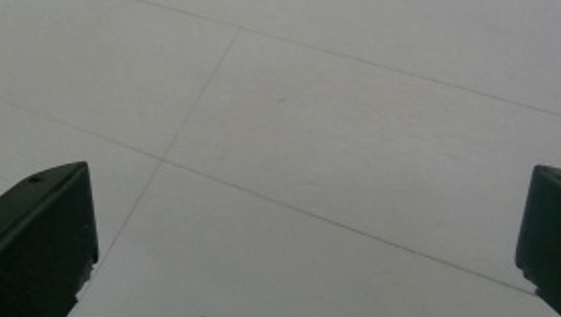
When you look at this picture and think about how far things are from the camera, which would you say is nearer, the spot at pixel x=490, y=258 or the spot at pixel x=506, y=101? the spot at pixel x=490, y=258
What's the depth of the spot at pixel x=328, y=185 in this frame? 207 mm
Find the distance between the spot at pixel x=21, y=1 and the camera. 270 mm
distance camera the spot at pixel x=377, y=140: 218 mm
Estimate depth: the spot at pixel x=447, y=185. 207 mm
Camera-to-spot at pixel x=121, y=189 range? 208 mm
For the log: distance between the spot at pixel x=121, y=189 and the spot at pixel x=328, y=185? 97 mm
